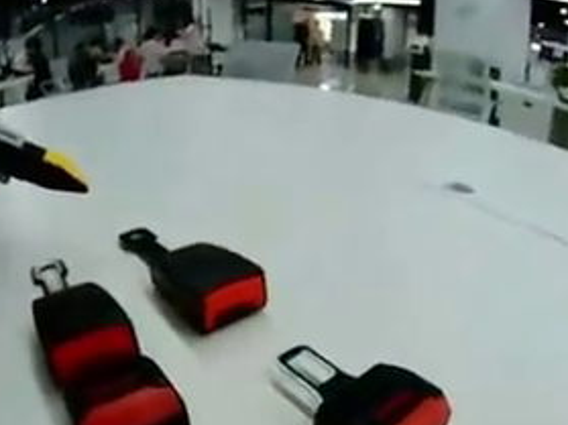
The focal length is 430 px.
How far is pixel x=314, y=251 from pixel x=68, y=147? Use millimeters. Use a full sentence.
The distance separating pixel x=314, y=251 and pixel x=68, y=147 is roughly 548mm.

Find out if pixel x=477, y=377 is farther than 180mm from the camera
yes

What's the depth of pixel x=314, y=251 in this frame? Use millimeters. Use a full sentence.
Seen from the camera, pixel x=314, y=251 lies at a depth of 355mm.

